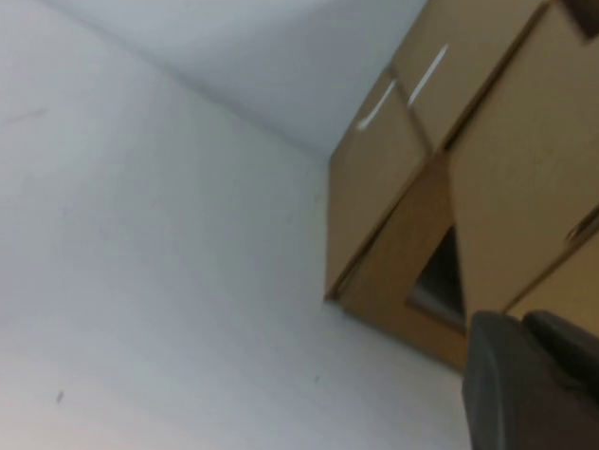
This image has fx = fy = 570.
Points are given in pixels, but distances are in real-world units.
the spot at <62, 239> → the spot at <181, 206> length: 0.11 m
the spot at <172, 435> → the spot at <58, 104> length: 0.30 m
the spot at <272, 191> → the spot at <133, 197> length: 0.17 m
nearer of the spot at <172, 435> and the spot at <135, 135>: the spot at <172, 435>
sensor-to-spot at <133, 197> distance: 0.42 m
the spot at <181, 206> camera range: 0.44 m
the spot at <58, 104> z distance from camera: 0.46 m
the spot at <62, 239> or the spot at <272, 191> farther away: the spot at <272, 191>
